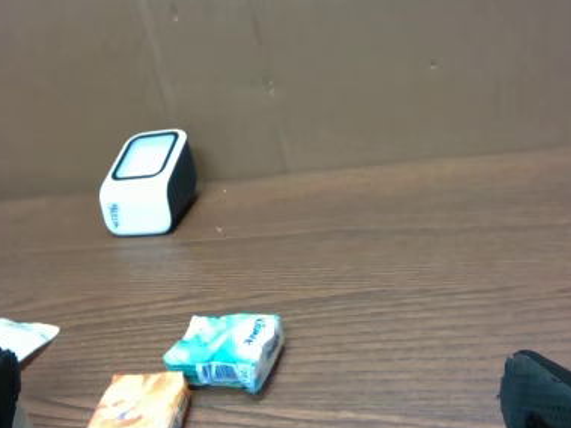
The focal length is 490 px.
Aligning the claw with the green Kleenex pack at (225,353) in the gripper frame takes 1.2in to the left and 6.3in down.
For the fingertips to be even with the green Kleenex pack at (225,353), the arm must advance 7.1in.
